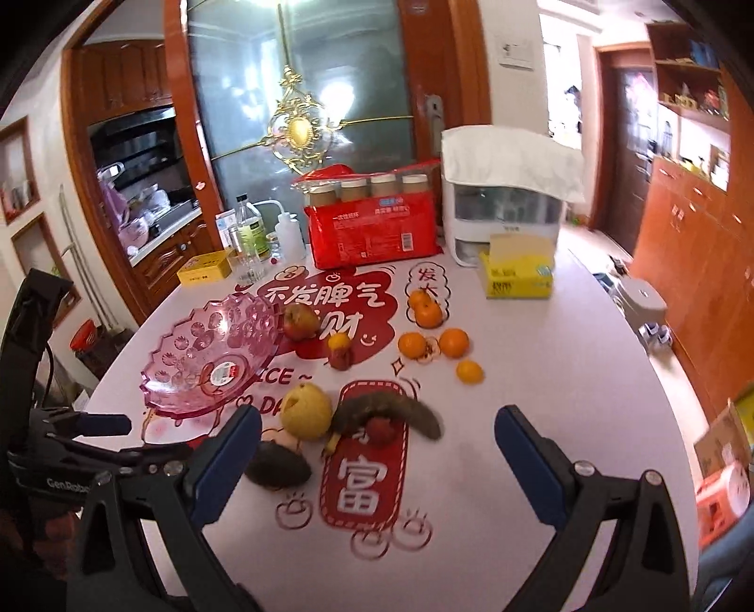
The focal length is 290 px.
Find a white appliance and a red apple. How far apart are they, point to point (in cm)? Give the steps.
White appliance: at (506, 179), depth ≈ 43.3 cm
Red apple: at (299, 317), depth ≈ 45.4 cm
Gap in the image plane ≈ 43.6 cm
Depth gap = 45.4 - 43.3 = 2.1 cm
Straight-line distance = sqrt(gap in the image plane^2 + depth gap^2) = sqrt(43.6^2 + 2.1^2) = 43.7 cm
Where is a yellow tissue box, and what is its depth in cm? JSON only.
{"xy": [527, 275], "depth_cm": 46.8}
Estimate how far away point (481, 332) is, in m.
0.451
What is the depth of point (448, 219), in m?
0.566
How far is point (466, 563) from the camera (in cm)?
20.3
